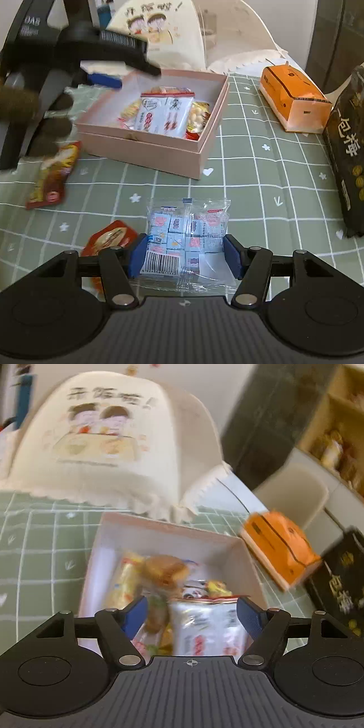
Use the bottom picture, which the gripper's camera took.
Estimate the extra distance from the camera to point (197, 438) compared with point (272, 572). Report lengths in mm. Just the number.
197
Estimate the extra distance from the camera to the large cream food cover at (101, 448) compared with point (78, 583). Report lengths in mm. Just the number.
92
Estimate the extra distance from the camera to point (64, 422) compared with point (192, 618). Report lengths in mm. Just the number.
110
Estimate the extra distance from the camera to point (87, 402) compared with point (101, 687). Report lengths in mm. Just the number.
258
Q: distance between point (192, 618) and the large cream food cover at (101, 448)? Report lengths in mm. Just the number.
315
